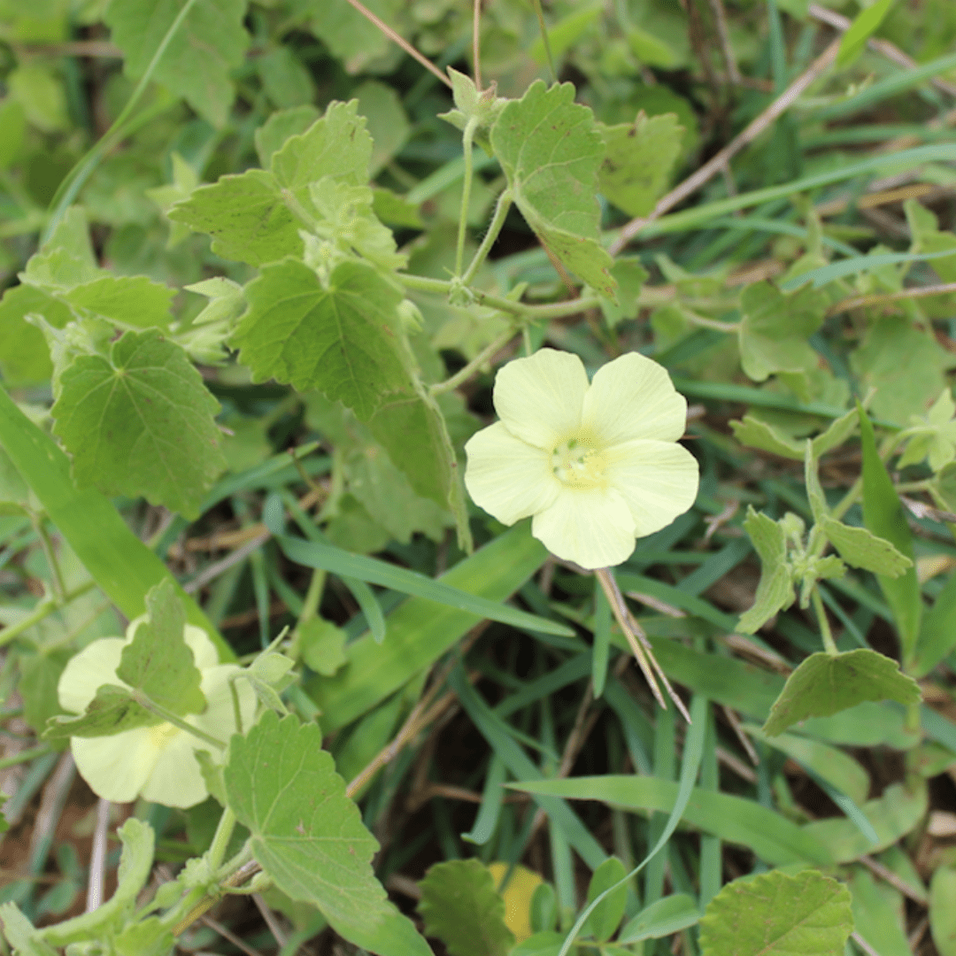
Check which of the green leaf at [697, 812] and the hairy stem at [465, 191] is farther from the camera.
The green leaf sits farther back.

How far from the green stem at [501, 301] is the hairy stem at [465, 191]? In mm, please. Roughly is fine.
About 29mm, straight-line.

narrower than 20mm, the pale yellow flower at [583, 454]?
no

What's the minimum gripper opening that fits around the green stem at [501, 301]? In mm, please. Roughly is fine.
Probably around 3mm.

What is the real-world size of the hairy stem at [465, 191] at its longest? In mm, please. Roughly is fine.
32mm end to end.

